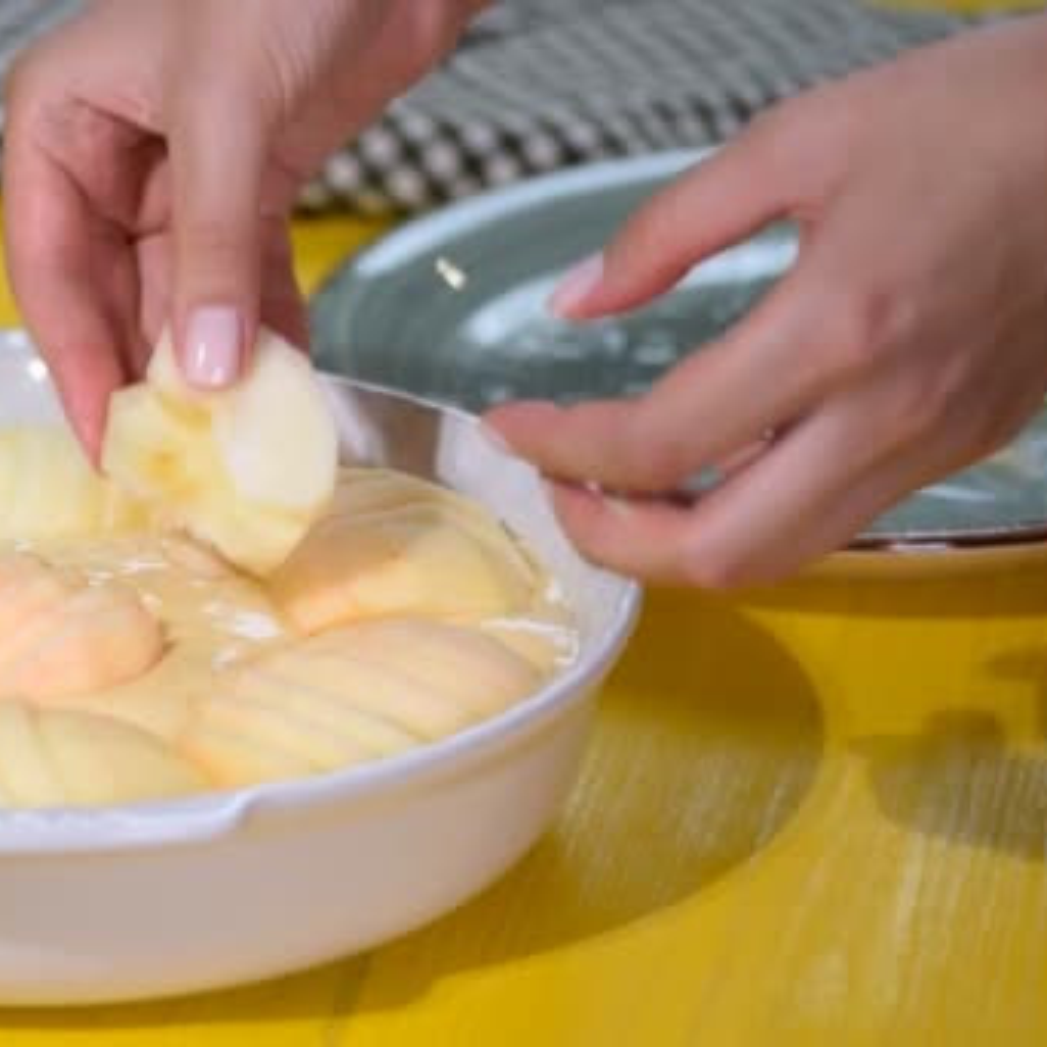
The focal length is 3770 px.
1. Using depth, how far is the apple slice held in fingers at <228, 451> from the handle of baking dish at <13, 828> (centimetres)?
about 14.8 cm
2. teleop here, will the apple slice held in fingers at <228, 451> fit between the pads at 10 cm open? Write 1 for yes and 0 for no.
1
